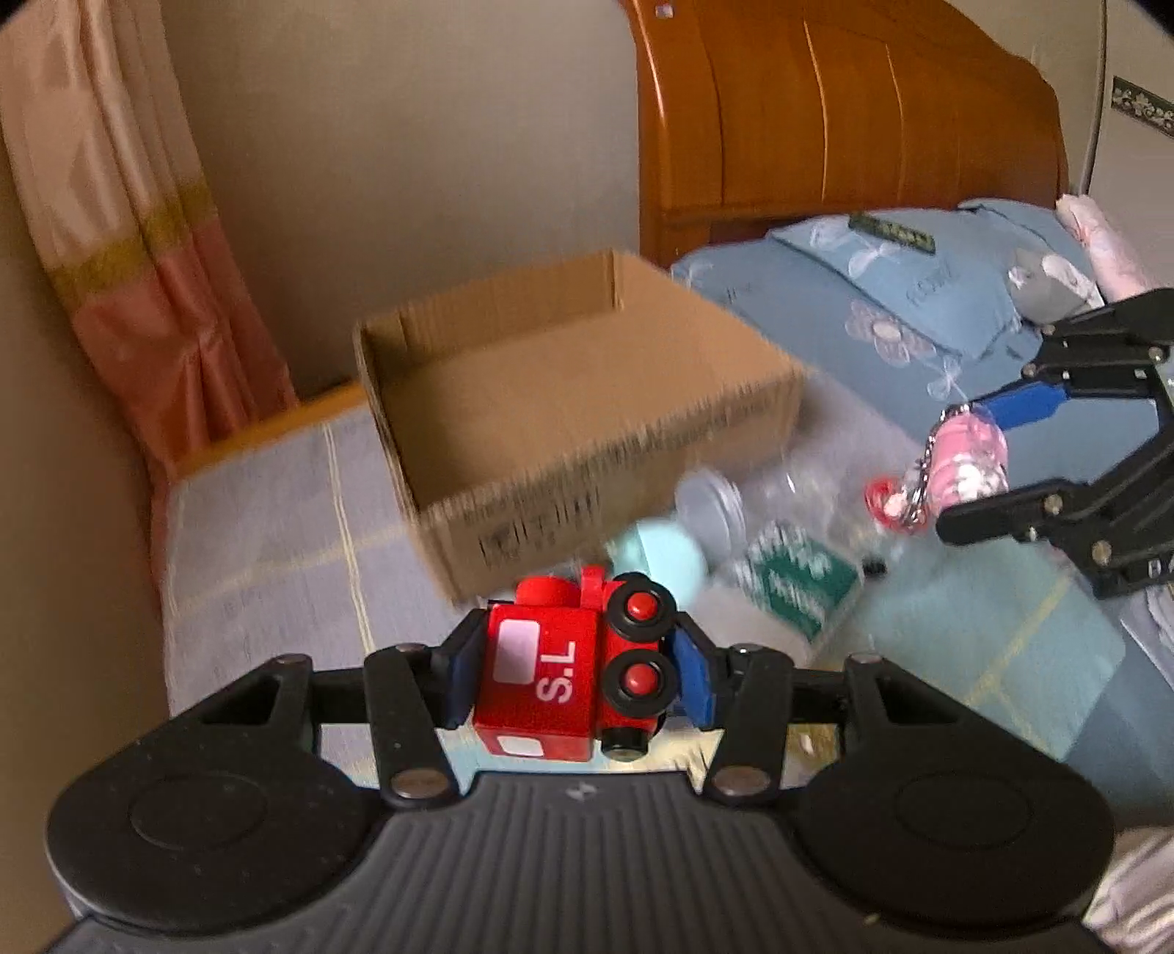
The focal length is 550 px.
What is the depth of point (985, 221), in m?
0.883
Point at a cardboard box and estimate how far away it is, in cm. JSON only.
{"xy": [544, 409], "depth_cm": 40.2}
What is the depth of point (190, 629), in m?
0.287
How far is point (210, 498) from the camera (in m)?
0.372
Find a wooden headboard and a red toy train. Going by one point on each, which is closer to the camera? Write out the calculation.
Wooden headboard: at (776, 111), depth ~ 75.5 cm
Red toy train: at (577, 671), depth ~ 12.5 cm
Compare the depths: 12.5 < 75.5
Closer: red toy train
